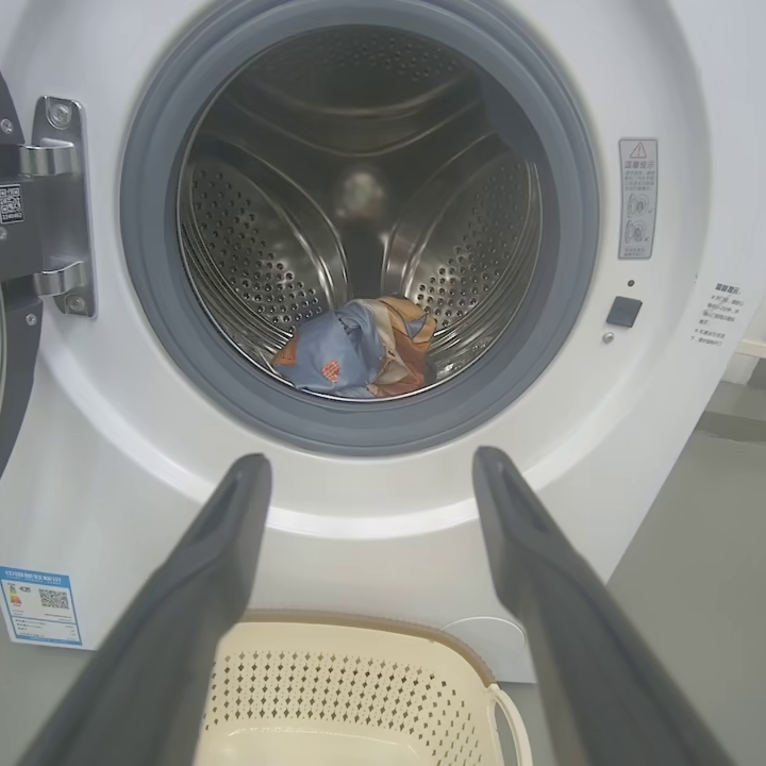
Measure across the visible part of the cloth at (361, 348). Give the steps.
Real size ≈ 15.7 cm
Edge pixels: (277, 355), (429, 343)
Size in the image = √((429 - 277)² + (355 - 343)²) = 152 px
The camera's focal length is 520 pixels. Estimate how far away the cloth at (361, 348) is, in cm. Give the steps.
Depth = focal length · real size / size in the image = 520 · 15.7 / 152 = 53.7 cm
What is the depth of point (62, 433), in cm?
40.1
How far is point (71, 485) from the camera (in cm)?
42.6
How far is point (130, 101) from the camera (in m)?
0.314
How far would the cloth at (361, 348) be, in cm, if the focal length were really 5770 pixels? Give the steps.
Depth = focal length · real size / size in the image = 5770 · 15.7 / 152 = 596.0 cm
